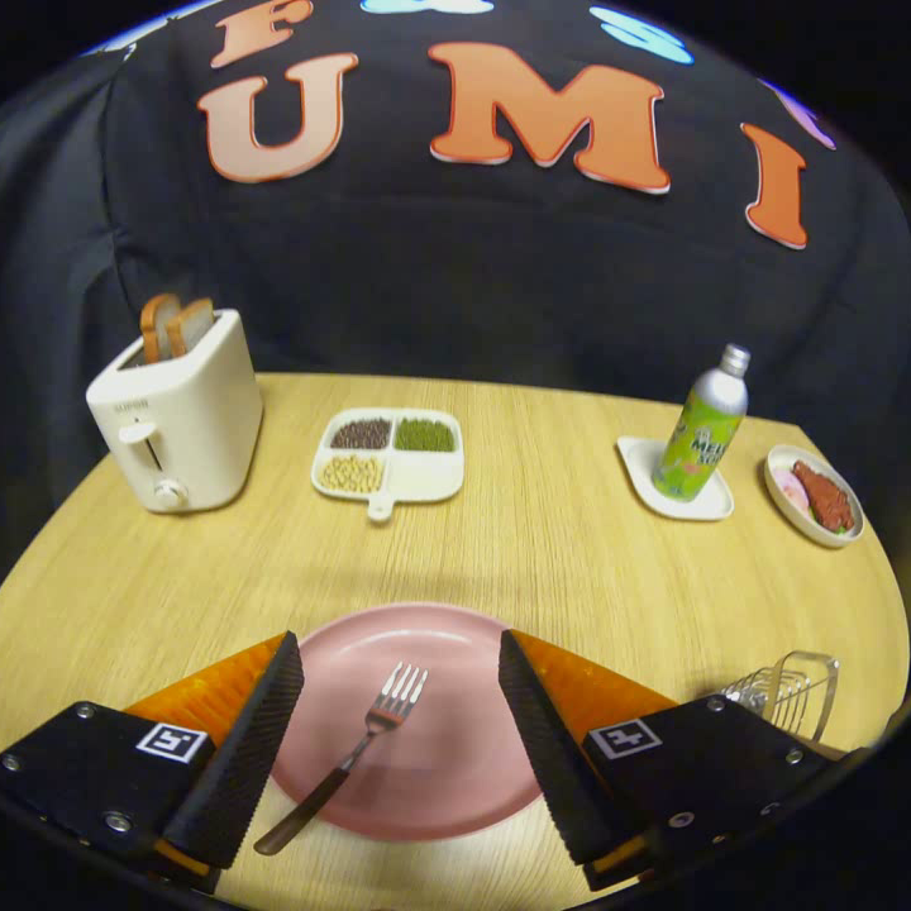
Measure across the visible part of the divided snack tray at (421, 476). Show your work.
Physical span: about 16.4 cm
Opposite edges: (311, 464), (463, 464)
Span in pixels = 463 - 311 = 152 px
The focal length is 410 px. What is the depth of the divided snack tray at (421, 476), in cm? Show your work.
Depth = focal length * physical span / span in pixels = 410 * 16.4 / 152 = 44.2 cm
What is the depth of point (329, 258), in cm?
59.6
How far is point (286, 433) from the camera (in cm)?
52.2
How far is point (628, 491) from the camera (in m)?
0.415
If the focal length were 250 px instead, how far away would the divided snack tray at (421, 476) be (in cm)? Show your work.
Depth = focal length * physical span / span in pixels = 250 * 16.4 / 152 = 27.0 cm
